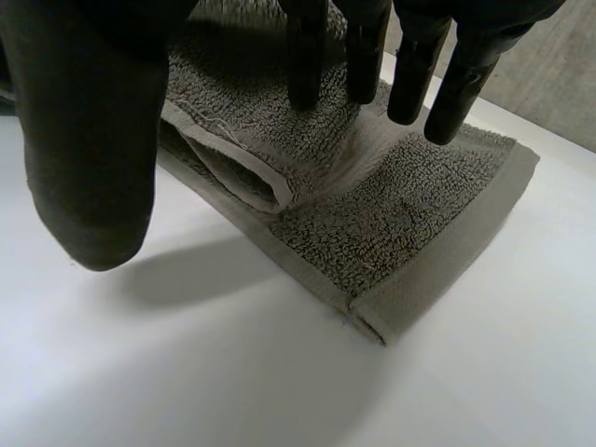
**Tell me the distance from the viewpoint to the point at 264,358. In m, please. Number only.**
0.206

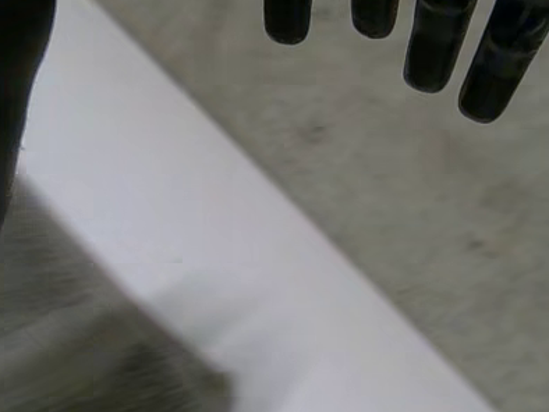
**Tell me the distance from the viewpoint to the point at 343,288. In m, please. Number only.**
0.548

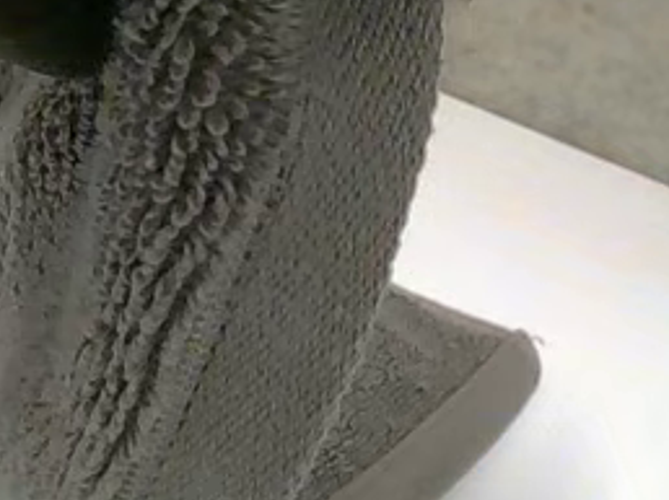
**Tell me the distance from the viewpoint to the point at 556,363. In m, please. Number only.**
0.472

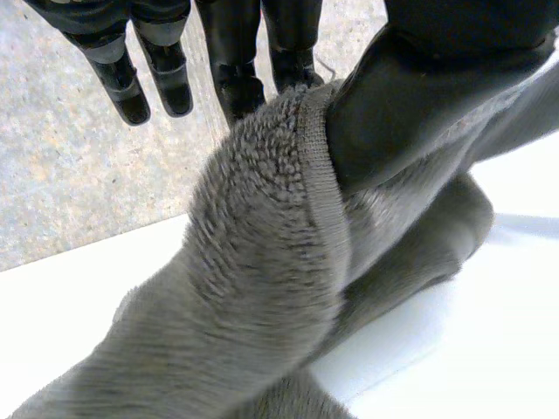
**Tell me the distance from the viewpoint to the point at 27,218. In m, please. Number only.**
0.580

